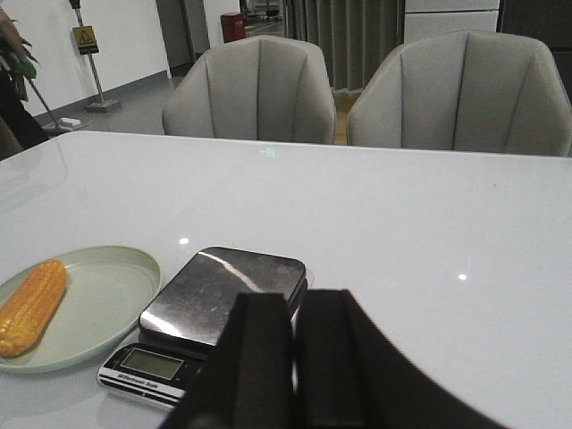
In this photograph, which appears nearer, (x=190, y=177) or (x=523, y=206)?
(x=523, y=206)

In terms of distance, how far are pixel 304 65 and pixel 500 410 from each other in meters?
0.99

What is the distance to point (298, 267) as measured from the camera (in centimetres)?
48.4

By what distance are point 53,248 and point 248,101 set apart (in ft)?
2.57

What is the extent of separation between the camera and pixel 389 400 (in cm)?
6.8

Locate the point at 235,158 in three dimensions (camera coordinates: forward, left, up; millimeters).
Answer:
(893, 97, 92)

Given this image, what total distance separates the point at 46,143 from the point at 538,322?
1068 mm

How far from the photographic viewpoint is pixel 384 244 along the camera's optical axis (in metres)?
0.58

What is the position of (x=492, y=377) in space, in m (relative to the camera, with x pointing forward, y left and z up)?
(0.387, -0.182, -0.151)

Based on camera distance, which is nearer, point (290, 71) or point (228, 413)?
point (228, 413)

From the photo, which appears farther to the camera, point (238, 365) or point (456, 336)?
point (456, 336)

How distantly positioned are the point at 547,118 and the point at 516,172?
291 millimetres

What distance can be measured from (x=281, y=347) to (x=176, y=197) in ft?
2.26

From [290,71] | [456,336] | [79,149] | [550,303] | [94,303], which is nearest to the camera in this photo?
[456,336]

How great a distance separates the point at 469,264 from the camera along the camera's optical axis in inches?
20.88

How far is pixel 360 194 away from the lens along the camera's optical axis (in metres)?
0.71

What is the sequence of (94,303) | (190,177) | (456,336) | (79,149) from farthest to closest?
(79,149) > (190,177) > (94,303) > (456,336)

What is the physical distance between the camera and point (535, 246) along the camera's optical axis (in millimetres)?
554

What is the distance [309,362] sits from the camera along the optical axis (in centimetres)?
8.4

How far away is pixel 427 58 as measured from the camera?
1104 mm

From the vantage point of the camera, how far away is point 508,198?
0.67 m

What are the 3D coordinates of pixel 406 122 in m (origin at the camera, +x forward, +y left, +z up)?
(1.132, -0.315, 0.208)

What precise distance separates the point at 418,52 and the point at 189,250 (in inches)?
32.18
